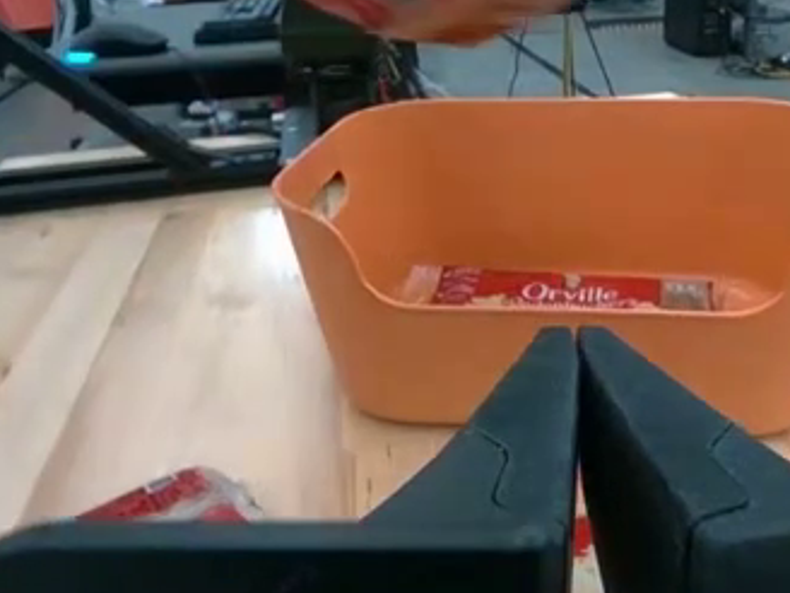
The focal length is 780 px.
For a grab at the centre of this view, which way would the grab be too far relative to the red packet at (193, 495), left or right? Right
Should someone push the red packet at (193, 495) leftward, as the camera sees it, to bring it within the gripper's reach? No
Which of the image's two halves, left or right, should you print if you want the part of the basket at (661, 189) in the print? Right
